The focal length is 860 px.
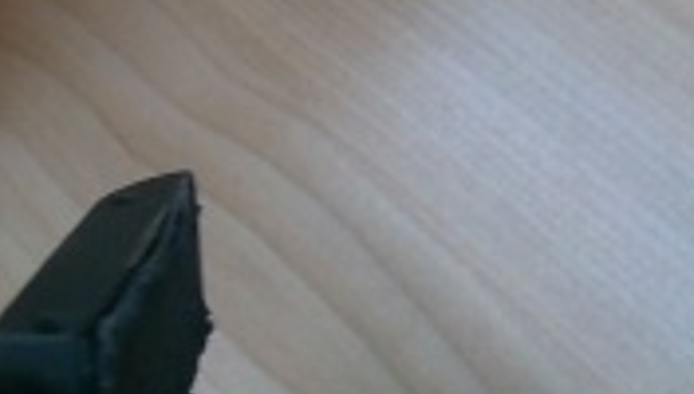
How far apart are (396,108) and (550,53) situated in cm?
3.7

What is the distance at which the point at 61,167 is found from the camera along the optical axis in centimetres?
19.0

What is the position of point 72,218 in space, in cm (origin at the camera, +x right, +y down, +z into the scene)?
(-5.8, 0.4, 18.6)

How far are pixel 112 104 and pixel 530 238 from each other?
0.319ft

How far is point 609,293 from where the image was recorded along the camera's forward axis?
170mm

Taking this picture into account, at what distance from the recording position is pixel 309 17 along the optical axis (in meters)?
0.198

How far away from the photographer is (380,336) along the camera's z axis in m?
0.172

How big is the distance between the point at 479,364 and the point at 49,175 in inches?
3.96

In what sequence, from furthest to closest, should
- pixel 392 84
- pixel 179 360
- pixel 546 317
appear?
1. pixel 392 84
2. pixel 546 317
3. pixel 179 360

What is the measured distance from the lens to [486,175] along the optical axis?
0.595 feet

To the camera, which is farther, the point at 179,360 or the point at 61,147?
the point at 61,147

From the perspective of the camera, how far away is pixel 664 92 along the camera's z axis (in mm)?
184

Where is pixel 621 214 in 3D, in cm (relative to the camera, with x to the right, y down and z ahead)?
(5.7, 0.4, 17.6)

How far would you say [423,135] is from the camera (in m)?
0.186

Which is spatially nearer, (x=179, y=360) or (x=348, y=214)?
(x=179, y=360)

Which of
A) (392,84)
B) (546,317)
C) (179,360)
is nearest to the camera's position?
(179,360)

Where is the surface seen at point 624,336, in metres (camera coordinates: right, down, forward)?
(0.055, 0.027, 0.167)

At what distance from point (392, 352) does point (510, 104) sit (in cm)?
6.0

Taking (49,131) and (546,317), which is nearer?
(546,317)

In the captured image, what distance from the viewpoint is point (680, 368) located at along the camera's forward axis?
164 millimetres

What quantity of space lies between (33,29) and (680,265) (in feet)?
0.507

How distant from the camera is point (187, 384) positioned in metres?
0.093

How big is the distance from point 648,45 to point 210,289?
110 mm
